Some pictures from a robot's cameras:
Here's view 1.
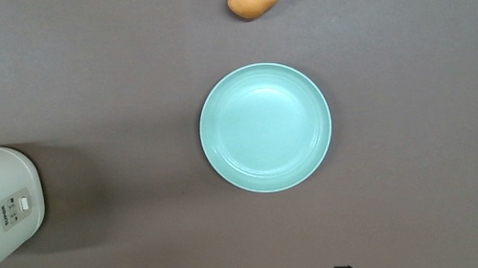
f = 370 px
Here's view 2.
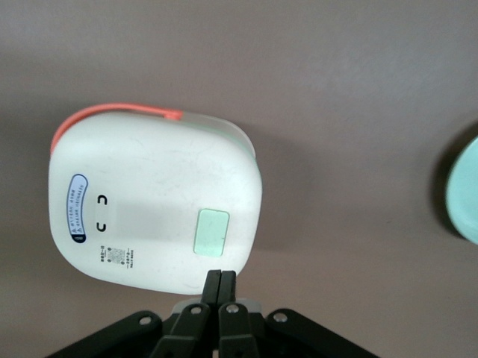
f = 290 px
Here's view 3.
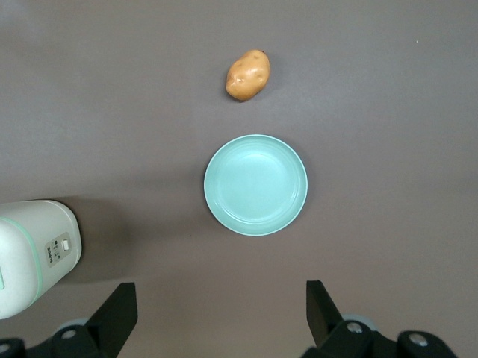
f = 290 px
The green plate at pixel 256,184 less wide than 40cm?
Yep
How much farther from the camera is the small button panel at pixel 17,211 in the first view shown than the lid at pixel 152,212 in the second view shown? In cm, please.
27.6cm
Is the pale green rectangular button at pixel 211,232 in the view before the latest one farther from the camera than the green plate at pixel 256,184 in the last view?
Nope
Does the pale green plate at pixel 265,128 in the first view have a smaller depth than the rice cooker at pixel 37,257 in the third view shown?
Nope
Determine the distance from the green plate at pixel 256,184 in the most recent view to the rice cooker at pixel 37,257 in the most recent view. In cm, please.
Roughly 38.9cm
